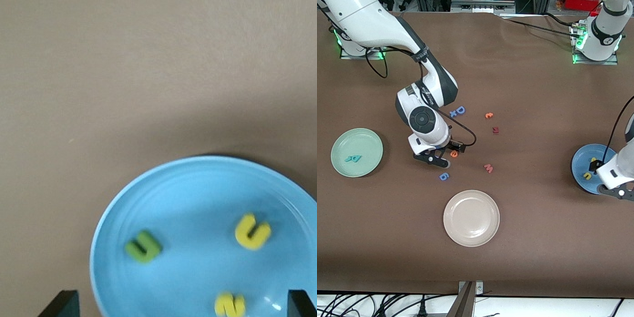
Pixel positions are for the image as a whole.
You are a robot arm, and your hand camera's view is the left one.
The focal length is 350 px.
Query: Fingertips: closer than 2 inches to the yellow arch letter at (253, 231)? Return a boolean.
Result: False
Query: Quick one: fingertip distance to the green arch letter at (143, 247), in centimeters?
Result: 13.2 centimeters.
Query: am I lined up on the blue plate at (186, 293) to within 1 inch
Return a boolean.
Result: False
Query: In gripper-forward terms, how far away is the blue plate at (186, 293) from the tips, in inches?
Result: 5.0 inches.
